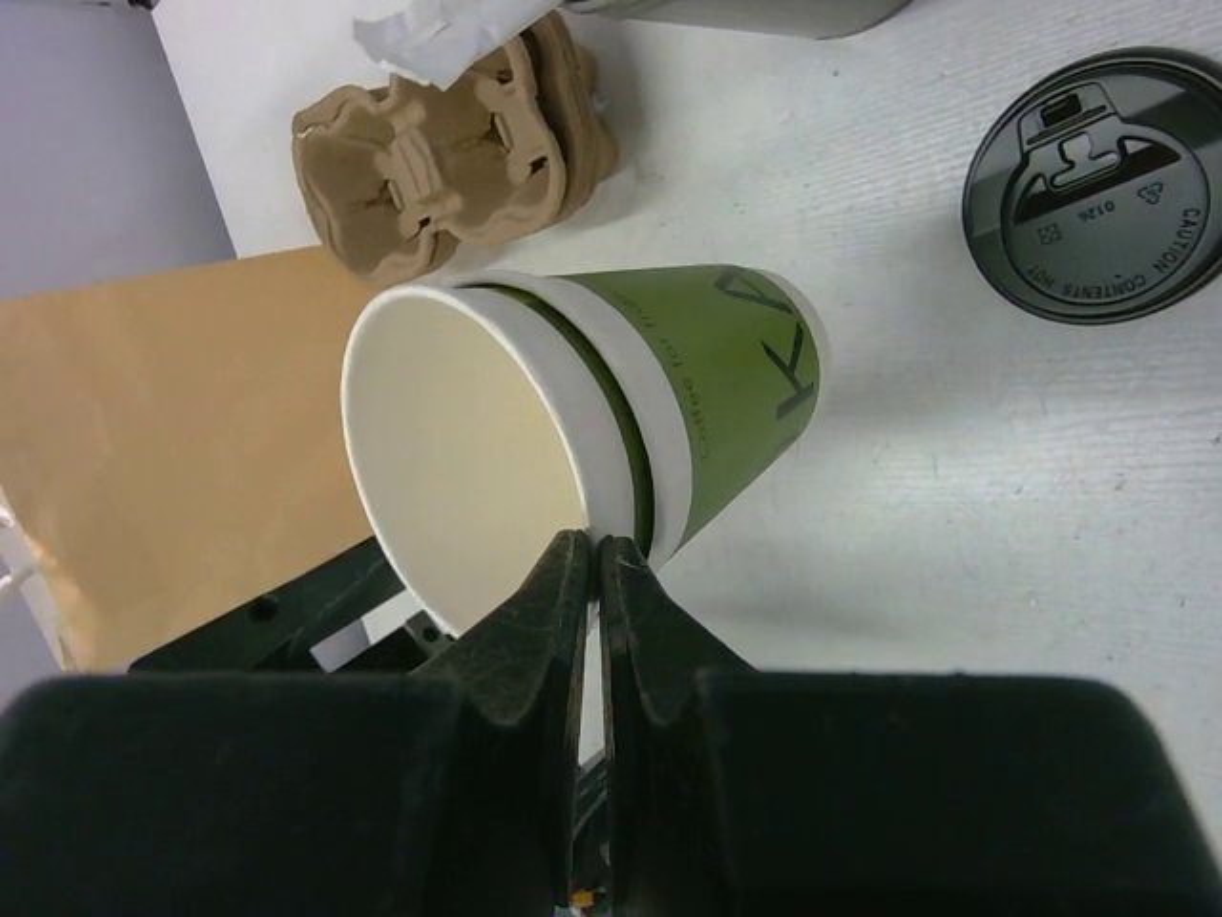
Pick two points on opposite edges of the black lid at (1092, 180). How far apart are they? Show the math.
Physical size ≈ 8.6 cm
Edge pixels: (1092, 58), (1092, 323)
Size in the image = 323 - 58 = 265 px
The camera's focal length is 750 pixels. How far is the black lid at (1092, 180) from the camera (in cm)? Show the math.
Depth = focal length * physical size / size in the image = 750 * 8.6 / 265 = 24.3 cm
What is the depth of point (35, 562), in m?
0.394
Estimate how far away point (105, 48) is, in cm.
67.8
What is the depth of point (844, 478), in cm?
37.2
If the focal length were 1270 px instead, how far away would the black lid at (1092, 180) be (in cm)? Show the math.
Depth = focal length * physical size / size in the image = 1270 * 8.6 / 265 = 41.2 cm
